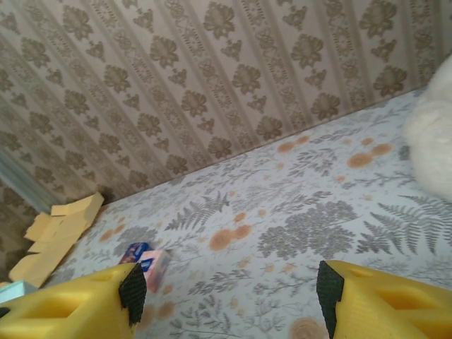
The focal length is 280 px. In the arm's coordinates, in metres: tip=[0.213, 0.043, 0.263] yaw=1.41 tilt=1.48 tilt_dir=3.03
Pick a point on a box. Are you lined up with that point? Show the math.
Box: at (154, 261)
Spot straight below the gripper: below the image
Offset right in the image ≈ -0.259 m
Offset up in the image ≈ 0.270 m
Image right, in the arm's axes = (cos(yaw), sin(yaw)) = (cos(1.41), sin(1.41)) = (0.160, 0.987)
Image up, in the arm's axes = (-sin(yaw), cos(yaw)) = (-0.987, 0.160)
Move = offset right · image right + offset up · image up = -0.259 · (0.160, 0.987) + 0.270 · (-0.987, 0.160) = (-0.308, -0.212) m
Goal = tip + move = (0.213, 0.043) + (-0.308, -0.212) = (-0.095, -0.169) m
Distance to move = √((-0.308)² + (-0.212)²) = 0.374 m
Lined up (within 0.02 m)? 0.374 ≥ 0.02, so no
